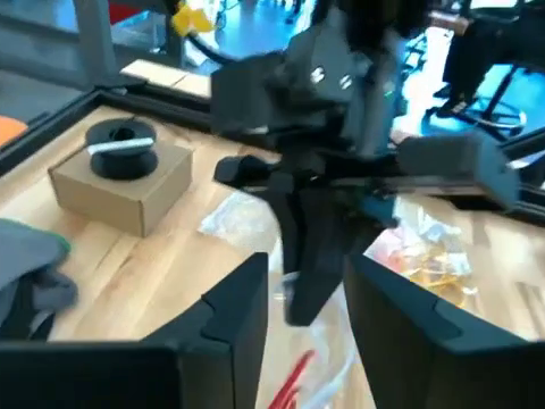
> Could you tell me how far to the left or right the small cardboard box at pixel x=128, y=205 is from the fingers, in m?
Laterally, the small cardboard box at pixel x=128, y=205 lies away from the gripper tips by 0.155m left.
